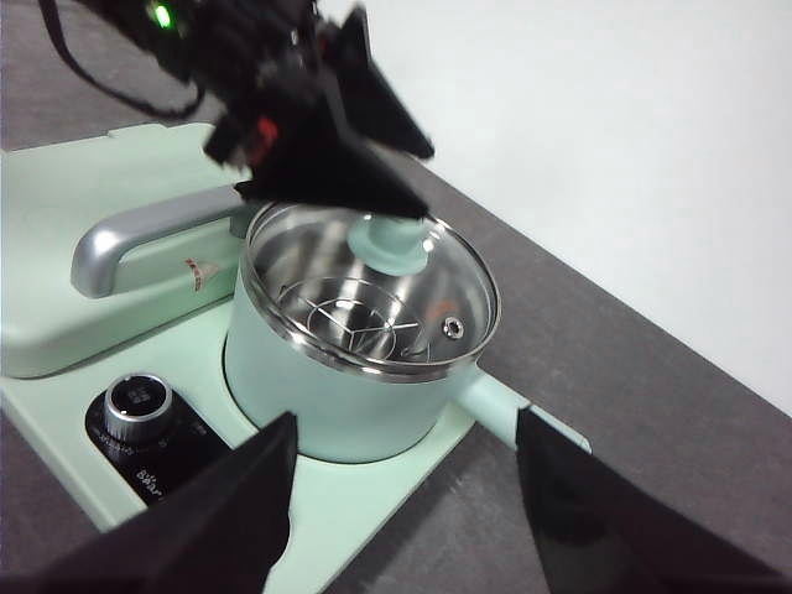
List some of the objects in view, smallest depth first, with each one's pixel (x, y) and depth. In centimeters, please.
- mint green cooking appliance: [123, 250], 31.2 cm
- mint green pot: [335, 326], 38.0 cm
- glass pot lid: [386, 298], 38.9 cm

